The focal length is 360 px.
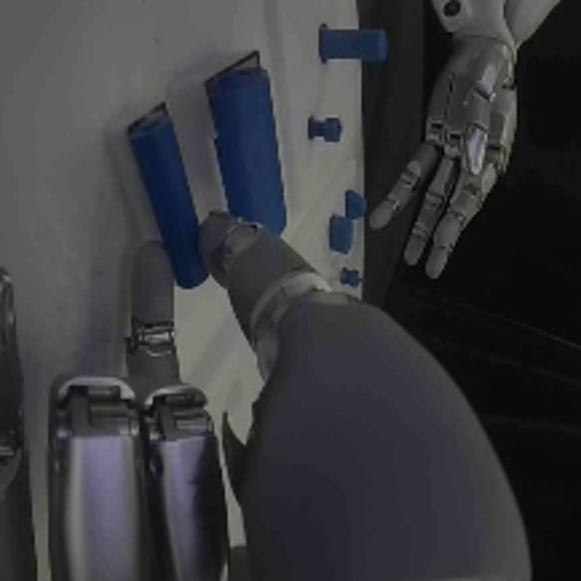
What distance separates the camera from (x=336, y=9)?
9.99 inches

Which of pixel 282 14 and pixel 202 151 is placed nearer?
pixel 202 151

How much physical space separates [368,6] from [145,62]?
28.0 centimetres

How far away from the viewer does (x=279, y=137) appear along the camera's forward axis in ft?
0.708

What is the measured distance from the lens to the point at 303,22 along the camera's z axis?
214 mm

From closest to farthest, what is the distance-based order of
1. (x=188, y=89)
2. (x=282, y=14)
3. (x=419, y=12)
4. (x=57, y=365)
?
(x=57, y=365) < (x=188, y=89) < (x=282, y=14) < (x=419, y=12)

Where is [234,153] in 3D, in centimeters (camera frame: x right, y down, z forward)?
(-2.2, -4.6, 14.5)

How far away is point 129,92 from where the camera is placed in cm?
12.0

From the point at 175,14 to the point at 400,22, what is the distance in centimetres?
39.9

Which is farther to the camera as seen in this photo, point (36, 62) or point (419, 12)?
point (419, 12)

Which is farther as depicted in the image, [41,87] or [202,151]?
[202,151]

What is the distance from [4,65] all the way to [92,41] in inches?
1.30

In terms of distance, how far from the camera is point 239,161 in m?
0.147

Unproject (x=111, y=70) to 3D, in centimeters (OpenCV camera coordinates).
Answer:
(-6.2, -6.6, 11.1)

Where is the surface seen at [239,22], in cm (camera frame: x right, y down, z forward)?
(-2.2, -11.1, 16.7)

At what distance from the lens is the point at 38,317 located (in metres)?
0.102

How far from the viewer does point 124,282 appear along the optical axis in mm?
133

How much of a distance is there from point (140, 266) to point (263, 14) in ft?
0.446

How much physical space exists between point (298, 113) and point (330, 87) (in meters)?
0.059

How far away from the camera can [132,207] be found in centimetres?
13.1

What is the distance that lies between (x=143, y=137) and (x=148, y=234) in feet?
0.124

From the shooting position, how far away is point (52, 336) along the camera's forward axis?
107 millimetres

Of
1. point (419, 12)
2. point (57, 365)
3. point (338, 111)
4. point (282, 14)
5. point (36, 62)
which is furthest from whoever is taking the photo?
point (419, 12)
